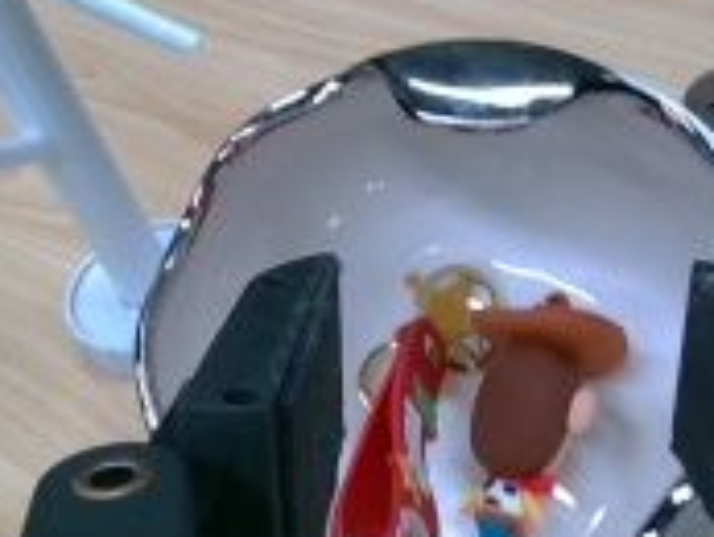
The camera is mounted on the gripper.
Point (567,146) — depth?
approximately 208 millimetres

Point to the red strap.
(390,497)

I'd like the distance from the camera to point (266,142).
approximately 208 millimetres

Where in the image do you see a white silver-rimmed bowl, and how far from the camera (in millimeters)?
(278,146), 211 millimetres

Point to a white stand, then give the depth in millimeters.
(10,43), 234 millimetres

